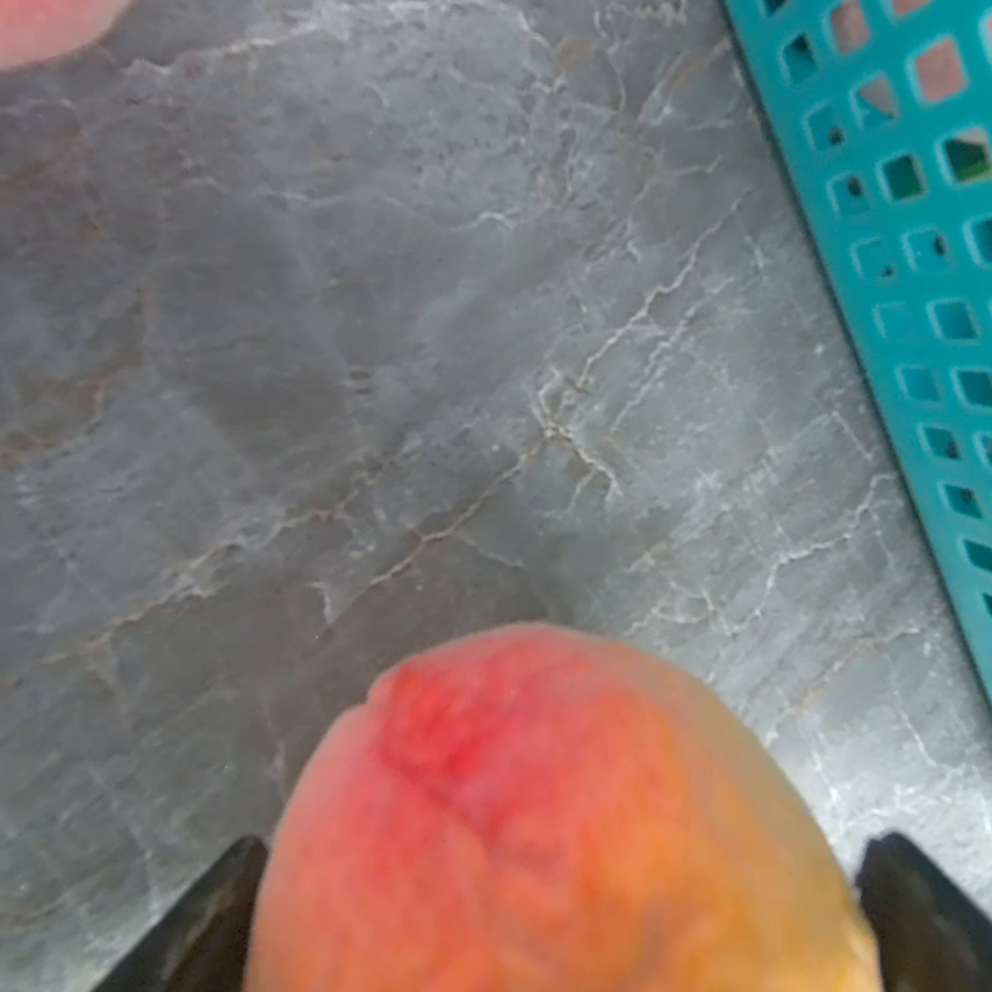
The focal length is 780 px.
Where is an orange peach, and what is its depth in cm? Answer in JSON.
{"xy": [560, 921], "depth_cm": 6.3}
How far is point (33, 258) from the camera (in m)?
0.099
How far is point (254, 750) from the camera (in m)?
0.109
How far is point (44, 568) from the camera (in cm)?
10.0
